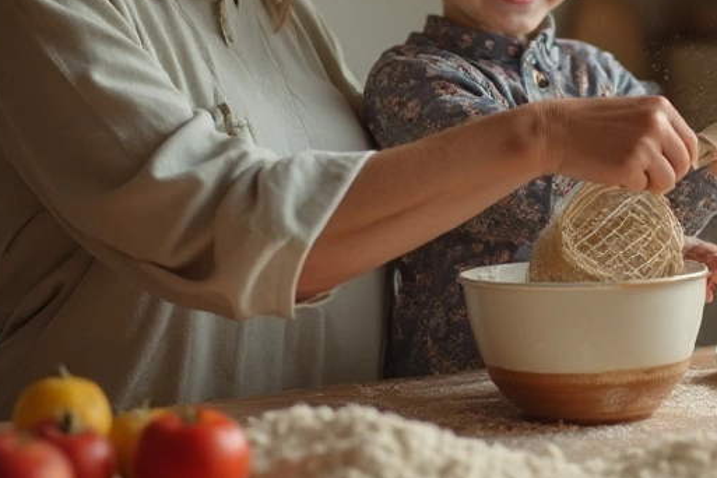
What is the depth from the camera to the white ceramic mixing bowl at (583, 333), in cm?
146.0
